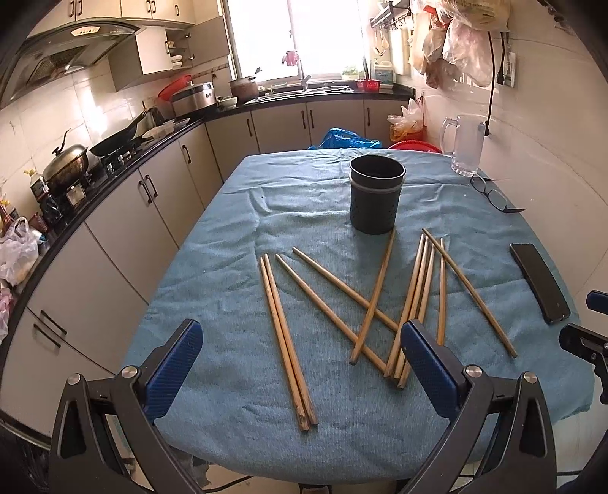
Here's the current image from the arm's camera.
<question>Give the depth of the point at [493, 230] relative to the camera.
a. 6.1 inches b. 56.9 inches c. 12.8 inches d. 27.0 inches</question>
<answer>c. 12.8 inches</answer>
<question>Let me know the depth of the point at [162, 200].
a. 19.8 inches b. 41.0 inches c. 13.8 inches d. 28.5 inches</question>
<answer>b. 41.0 inches</answer>
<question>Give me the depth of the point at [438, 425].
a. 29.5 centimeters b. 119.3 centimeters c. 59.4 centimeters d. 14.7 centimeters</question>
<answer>d. 14.7 centimeters</answer>
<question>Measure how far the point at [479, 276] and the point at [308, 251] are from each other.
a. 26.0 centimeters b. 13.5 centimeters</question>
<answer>a. 26.0 centimeters</answer>
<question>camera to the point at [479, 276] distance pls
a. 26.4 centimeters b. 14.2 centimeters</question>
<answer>a. 26.4 centimeters</answer>
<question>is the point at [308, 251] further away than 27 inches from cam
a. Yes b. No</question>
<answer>b. No</answer>
